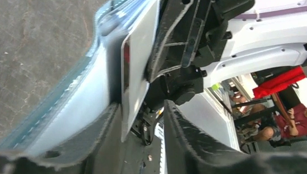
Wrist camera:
**please estimate depth for point 61,153
In centimetres, please. Answer in JSON.**
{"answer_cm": 7.3}

**If you measured from the camera, would point 34,101 or the card at 136,60 be closer? Answer in JSON.**
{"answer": "card at 136,60"}

**Can you tell if point 174,4 is more than 10 cm away from the camera? Answer in JSON.**
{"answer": true}

